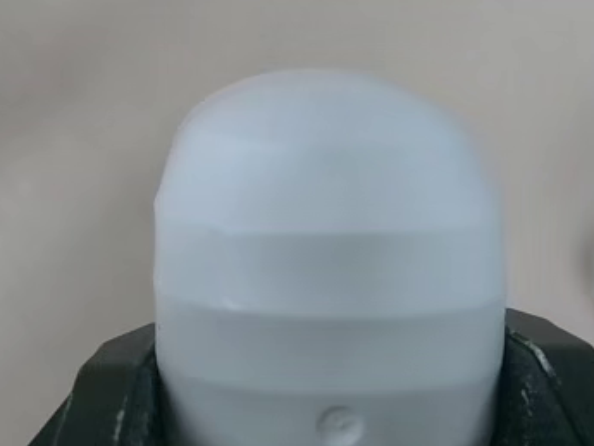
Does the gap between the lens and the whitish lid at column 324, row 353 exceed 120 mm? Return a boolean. False
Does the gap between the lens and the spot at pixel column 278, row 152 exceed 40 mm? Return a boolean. True
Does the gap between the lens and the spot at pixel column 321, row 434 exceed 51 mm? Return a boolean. True
